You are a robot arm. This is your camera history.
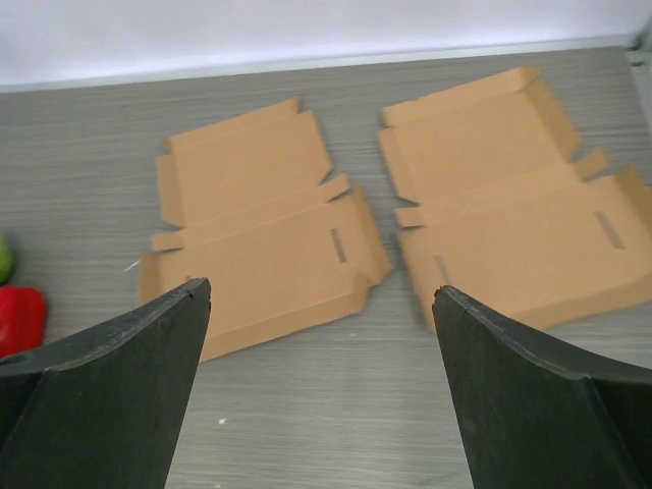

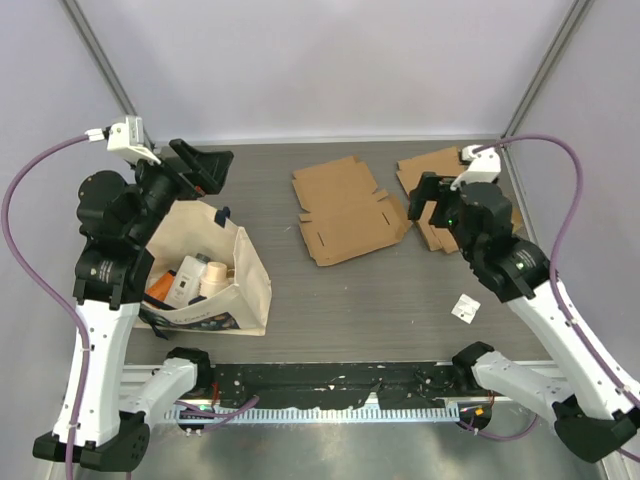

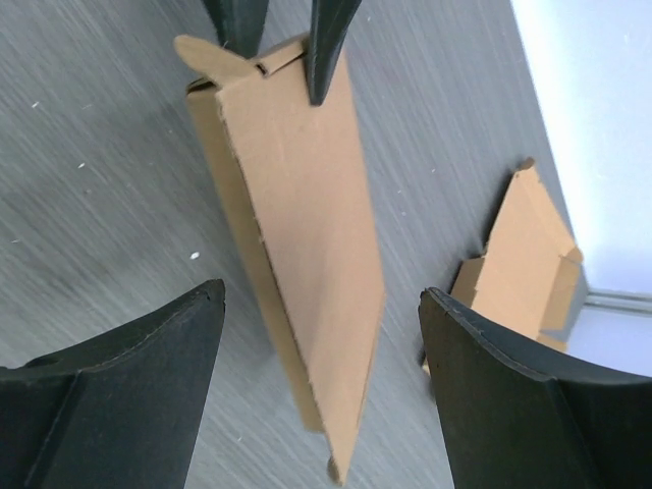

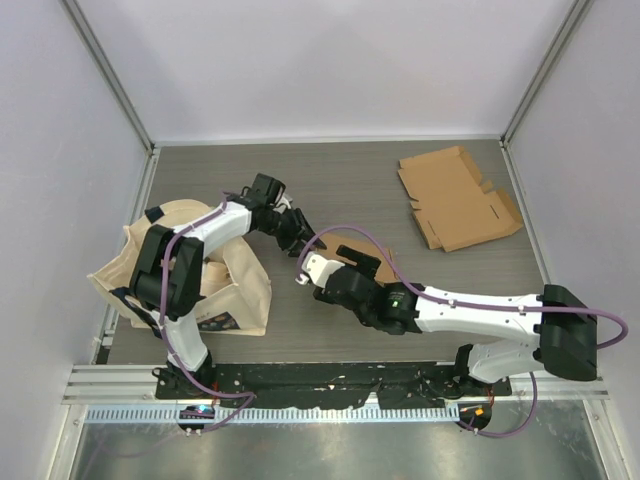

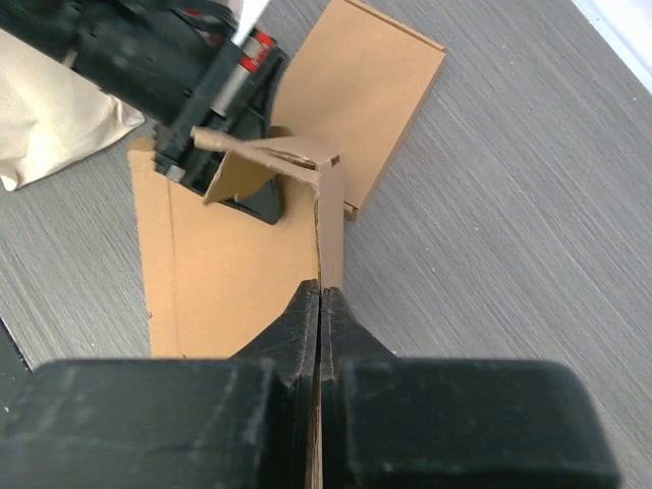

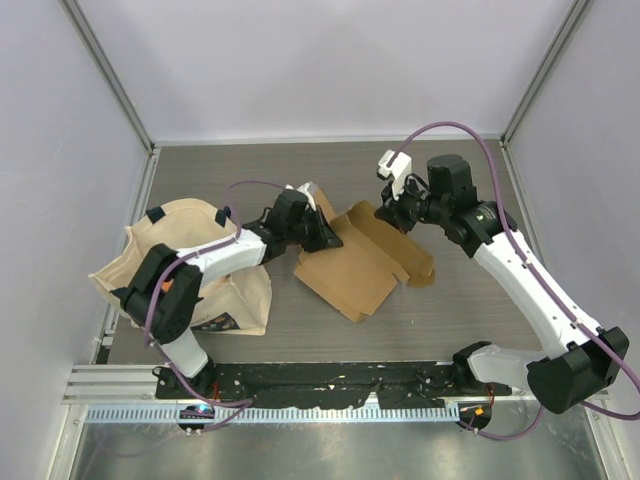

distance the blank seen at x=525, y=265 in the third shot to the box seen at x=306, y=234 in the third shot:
46.6 centimetres
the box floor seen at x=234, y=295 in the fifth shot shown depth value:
31.5 centimetres
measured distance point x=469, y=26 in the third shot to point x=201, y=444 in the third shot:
48.0 centimetres
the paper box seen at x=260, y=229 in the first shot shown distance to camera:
51.1 centimetres
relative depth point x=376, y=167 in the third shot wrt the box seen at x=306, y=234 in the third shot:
18.7 centimetres
